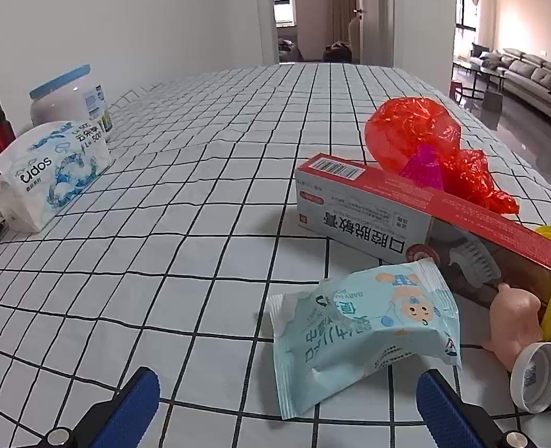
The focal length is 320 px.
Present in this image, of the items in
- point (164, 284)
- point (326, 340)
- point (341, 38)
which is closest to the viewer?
point (326, 340)

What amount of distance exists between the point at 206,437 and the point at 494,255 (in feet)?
0.633

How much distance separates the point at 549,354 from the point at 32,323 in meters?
0.371

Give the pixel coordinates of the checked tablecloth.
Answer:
(184, 224)

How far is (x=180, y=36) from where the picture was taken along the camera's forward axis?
1195 mm

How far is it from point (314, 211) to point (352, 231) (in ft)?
0.110

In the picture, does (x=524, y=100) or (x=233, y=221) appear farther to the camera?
(x=524, y=100)

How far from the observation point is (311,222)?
254mm

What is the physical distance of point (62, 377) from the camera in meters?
0.163

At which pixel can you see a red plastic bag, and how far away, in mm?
[419, 137], 249 mm

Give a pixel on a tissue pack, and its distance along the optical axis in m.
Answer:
(51, 169), 0.321 m

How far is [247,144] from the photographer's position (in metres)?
0.412

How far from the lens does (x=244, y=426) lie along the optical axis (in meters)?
0.138

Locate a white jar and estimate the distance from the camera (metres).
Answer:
(66, 98), 0.431 metres

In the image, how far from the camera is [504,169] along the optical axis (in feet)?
1.085

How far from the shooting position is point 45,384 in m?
0.158

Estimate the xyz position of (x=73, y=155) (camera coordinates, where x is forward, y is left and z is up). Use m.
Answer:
(0.353, 0.260, 0.101)

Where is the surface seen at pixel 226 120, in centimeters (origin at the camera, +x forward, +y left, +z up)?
(51.4, 8.1, 17.5)

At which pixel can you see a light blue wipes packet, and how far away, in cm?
[364, 331], 13.1 cm

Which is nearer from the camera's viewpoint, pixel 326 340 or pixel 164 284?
pixel 326 340

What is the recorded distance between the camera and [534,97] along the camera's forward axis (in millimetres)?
3229

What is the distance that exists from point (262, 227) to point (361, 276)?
0.126 m
